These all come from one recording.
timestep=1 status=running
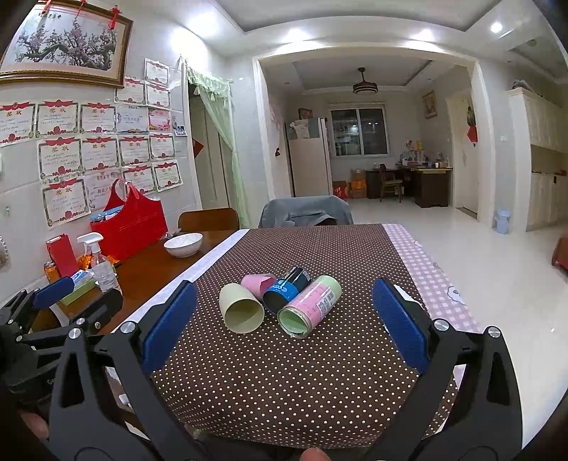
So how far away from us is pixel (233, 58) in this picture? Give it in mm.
Roughly 2244mm.
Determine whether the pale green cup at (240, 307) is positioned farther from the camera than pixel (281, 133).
No
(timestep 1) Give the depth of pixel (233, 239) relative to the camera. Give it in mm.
Maybe 915mm.
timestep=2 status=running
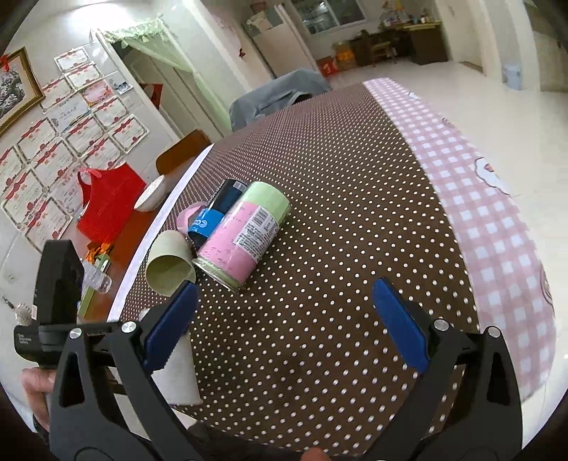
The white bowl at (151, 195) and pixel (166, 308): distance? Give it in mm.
Around 703mm.
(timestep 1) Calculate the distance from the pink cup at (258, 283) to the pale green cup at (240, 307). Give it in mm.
They're about 65mm apart.
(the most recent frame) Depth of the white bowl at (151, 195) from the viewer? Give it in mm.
It's 644mm away.
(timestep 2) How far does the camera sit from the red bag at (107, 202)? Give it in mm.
766mm, roughly.
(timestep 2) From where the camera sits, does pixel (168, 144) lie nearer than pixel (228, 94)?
Yes
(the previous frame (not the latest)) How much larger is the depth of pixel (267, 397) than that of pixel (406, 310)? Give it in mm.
by 158mm
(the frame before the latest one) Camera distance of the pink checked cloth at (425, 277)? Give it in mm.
About 456mm from the camera.
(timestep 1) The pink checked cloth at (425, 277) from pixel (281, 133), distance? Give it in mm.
They're about 3383mm apart.
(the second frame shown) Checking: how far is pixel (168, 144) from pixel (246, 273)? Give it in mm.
The distance is about 1611mm.
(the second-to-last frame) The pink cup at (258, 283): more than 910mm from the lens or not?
No
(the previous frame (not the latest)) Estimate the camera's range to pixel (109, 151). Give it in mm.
Roughly 879mm.
